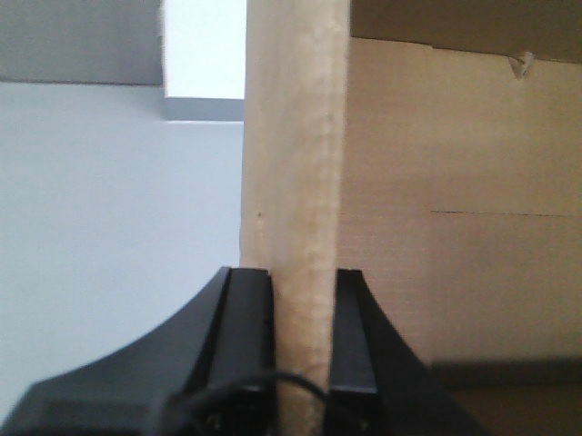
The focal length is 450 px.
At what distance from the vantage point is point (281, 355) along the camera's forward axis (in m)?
0.08

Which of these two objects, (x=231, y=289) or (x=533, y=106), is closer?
(x=231, y=289)

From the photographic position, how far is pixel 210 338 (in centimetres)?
7.9

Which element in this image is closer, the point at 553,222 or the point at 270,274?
the point at 270,274

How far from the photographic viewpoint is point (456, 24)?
31.2 cm

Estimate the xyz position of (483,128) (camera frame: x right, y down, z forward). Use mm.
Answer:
(162, -55, 358)

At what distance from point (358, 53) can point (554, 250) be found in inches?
8.73

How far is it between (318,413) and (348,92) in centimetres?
28.6

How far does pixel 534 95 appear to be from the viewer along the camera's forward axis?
0.37 meters

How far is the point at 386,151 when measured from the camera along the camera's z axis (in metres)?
0.34

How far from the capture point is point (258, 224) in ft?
0.47

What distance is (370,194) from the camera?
1.097 feet

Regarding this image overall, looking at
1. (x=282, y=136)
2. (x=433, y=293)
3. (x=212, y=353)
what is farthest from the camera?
(x=433, y=293)

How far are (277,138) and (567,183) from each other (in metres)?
0.35

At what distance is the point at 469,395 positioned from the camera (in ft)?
1.07

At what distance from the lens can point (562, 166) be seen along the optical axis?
1.218 ft

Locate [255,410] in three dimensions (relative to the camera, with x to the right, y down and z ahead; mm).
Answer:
(-4, 34, 73)

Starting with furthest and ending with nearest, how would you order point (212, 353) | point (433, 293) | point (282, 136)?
1. point (433, 293)
2. point (282, 136)
3. point (212, 353)

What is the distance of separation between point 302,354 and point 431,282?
11.25 inches

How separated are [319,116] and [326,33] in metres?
0.01

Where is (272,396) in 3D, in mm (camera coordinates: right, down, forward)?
(-1, 33, 75)

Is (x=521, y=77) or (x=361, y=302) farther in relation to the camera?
(x=521, y=77)

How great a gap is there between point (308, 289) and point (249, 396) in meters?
0.02
